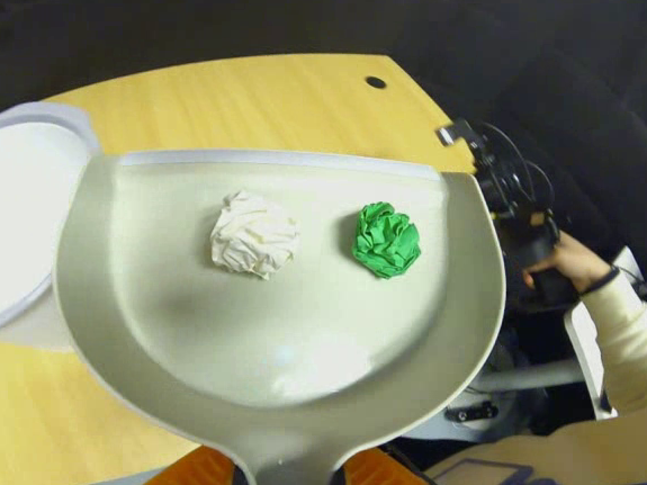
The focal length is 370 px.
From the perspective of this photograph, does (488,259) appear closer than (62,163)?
Yes

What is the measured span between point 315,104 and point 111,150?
1.419 ft

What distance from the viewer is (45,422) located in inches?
12.91

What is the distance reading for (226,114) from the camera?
25.78 inches

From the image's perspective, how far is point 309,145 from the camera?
0.675 metres

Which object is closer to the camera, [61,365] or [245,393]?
[245,393]

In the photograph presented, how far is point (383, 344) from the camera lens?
15.4cm

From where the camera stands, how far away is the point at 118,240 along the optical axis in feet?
0.486

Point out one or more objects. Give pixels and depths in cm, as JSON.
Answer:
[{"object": "dustpan", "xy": [285, 328], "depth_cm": 15.2}]

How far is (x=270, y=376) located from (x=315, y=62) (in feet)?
2.957

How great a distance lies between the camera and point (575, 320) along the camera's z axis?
610mm

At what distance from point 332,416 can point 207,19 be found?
2.317ft

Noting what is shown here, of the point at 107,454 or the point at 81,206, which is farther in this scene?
the point at 107,454

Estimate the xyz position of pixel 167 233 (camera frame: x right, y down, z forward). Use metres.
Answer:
(-0.072, -0.006, 0.156)

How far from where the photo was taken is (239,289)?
15.5 centimetres

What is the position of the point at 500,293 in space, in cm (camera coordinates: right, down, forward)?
(7.5, 2.2, 13.8)

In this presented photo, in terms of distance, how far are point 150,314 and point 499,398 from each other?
1.612m

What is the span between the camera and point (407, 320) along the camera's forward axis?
0.160 meters
